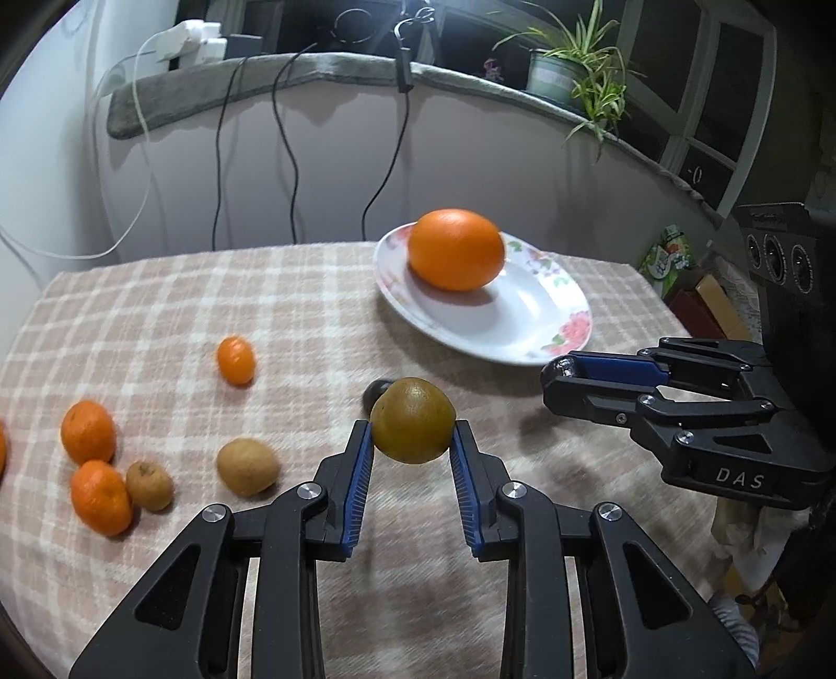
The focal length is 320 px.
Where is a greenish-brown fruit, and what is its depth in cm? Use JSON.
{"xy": [412, 419], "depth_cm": 10.6}
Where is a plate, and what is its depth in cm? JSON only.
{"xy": [528, 324], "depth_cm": 24.7}
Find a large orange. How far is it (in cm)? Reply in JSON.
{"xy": [456, 248], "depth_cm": 21.7}
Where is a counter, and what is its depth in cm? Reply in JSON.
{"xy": [156, 324], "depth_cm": 18.2}
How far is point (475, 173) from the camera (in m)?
0.45
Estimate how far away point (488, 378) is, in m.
0.21
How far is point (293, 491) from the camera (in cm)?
7.6
